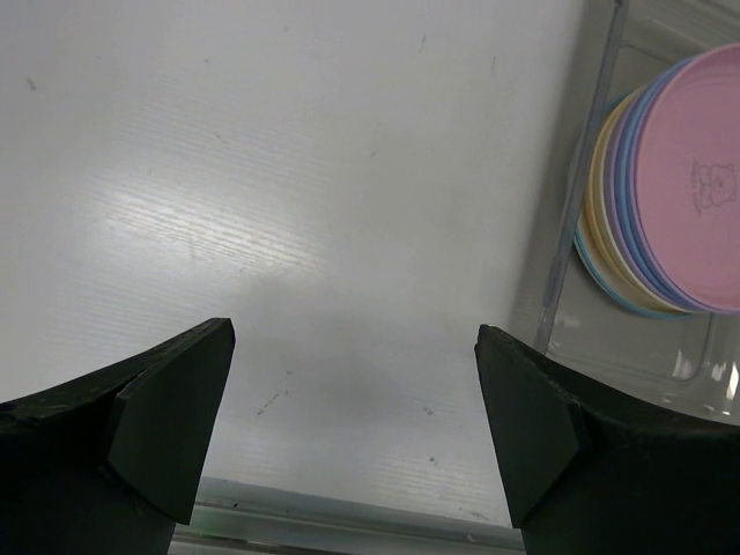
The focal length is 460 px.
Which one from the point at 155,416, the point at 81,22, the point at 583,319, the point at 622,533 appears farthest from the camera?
the point at 583,319

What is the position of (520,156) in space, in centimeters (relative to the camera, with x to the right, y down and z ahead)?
(12.9, -10.7, 38.7)

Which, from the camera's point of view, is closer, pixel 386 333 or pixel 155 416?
pixel 155 416

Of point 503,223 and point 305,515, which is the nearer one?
point 305,515

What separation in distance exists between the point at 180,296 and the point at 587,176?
12.83 inches

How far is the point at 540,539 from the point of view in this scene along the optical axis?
0.307ft

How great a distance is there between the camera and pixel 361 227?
1.170 ft

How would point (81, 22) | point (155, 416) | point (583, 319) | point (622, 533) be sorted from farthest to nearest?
point (583, 319) > point (81, 22) > point (155, 416) > point (622, 533)

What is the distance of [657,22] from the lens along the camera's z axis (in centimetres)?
41.8

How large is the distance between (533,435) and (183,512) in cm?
8.8

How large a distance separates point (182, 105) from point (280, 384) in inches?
8.55

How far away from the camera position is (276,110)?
1.122ft

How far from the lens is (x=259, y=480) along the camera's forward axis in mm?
343

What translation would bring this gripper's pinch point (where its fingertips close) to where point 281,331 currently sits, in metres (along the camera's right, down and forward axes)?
(-0.061, 0.021, 0.194)

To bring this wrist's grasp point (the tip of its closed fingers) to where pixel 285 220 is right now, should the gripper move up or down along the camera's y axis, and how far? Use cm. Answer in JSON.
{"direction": "up", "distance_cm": 6.3}

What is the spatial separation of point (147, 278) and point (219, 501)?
0.571 feet

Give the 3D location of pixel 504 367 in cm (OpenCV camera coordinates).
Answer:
(3.5, 2.2, 11.7)

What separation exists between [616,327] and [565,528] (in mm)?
378

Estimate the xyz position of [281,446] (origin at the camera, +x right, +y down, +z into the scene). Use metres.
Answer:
(-0.067, 0.126, 0.345)

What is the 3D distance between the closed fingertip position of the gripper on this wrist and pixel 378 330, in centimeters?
21.2

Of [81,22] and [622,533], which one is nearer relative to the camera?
[622,533]

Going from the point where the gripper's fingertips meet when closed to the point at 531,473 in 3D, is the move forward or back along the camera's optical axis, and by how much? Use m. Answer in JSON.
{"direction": "back", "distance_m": 0.051}

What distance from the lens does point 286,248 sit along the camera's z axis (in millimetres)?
344

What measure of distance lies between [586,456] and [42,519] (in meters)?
0.086

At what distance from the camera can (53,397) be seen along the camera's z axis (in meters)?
0.082

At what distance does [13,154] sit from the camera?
11.98 inches

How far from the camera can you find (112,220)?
0.318m
